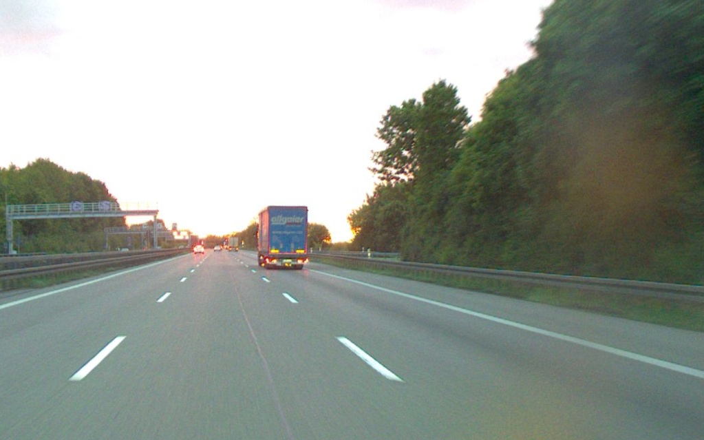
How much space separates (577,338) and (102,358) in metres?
8.28

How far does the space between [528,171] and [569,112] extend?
12.6 metres

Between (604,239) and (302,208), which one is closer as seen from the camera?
(604,239)

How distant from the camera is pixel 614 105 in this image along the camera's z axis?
39.0 meters

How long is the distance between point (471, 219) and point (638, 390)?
48.6 metres

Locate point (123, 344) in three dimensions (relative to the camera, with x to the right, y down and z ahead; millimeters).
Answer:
(-3696, 1928, 17730)

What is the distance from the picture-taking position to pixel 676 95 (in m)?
32.0

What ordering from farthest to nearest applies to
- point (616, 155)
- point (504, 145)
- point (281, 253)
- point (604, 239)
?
point (281, 253) > point (504, 145) > point (604, 239) > point (616, 155)

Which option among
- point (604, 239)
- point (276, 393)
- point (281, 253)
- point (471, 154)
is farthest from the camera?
point (281, 253)

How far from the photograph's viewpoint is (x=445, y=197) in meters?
70.9

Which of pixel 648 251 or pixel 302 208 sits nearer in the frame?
pixel 648 251

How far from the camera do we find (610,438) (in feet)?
30.7

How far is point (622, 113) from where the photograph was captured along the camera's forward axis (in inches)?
1604

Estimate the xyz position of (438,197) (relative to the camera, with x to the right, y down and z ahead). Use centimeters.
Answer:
(535, -135, 7047)

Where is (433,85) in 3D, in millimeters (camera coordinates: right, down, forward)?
(5261, -8335, 73508)

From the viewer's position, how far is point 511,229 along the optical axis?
172 ft

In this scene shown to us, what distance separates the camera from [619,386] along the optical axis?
12.9m

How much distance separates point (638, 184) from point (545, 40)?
5.78 metres

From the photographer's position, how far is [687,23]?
32915 mm

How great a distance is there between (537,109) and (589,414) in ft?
122

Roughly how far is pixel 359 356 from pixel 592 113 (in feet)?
73.7

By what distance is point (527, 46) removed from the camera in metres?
41.4

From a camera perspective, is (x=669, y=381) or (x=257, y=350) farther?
(x=257, y=350)
